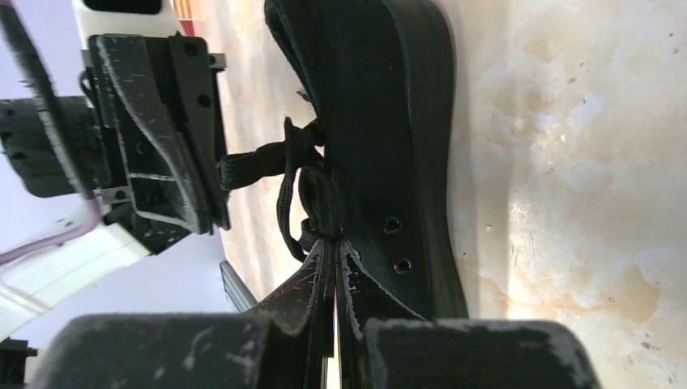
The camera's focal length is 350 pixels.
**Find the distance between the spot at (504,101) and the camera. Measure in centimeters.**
14.1 centimeters

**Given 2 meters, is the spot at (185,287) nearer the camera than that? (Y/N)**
Y

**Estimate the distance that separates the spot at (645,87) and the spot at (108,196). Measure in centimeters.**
25.5 centimeters

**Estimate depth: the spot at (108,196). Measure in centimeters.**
20.7 centimeters

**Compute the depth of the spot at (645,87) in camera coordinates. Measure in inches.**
4.0 inches

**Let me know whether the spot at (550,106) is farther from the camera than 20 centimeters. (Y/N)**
N

